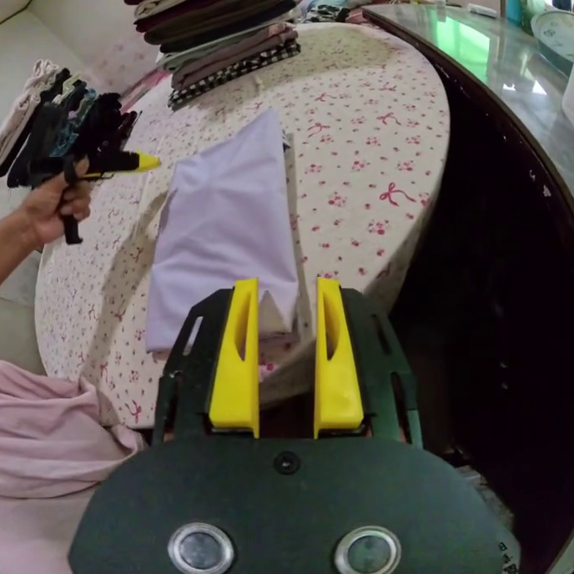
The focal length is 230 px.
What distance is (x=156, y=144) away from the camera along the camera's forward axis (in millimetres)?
544

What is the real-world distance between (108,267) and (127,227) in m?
0.10

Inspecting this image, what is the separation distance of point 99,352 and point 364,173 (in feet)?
1.81

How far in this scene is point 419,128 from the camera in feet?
0.89

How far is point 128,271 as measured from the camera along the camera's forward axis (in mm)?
388

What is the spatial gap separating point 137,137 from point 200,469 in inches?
39.47

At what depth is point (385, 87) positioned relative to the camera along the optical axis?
1.057 ft

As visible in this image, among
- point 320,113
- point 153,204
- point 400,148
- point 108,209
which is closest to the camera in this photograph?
point 400,148

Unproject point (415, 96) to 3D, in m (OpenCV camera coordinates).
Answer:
(0.231, -0.336, 0.293)

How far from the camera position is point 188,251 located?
0.32 metres

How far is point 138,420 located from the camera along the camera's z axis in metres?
0.28

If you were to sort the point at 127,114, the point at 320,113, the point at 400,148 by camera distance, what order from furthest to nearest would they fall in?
the point at 127,114 → the point at 320,113 → the point at 400,148

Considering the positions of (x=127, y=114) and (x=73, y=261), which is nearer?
(x=73, y=261)

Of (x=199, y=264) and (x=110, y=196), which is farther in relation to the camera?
(x=110, y=196)

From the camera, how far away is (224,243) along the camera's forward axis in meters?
0.30

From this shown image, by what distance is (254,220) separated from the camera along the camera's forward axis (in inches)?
11.09

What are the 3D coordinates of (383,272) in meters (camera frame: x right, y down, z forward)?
(0.104, -0.016, 0.240)

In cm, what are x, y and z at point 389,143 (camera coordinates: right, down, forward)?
(14.9, -20.7, 28.1)

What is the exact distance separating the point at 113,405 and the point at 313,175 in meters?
0.50

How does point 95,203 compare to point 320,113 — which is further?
point 95,203

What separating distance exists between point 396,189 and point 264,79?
516mm

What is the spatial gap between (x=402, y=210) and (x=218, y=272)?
0.24 meters

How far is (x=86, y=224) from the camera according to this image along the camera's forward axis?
56.4cm
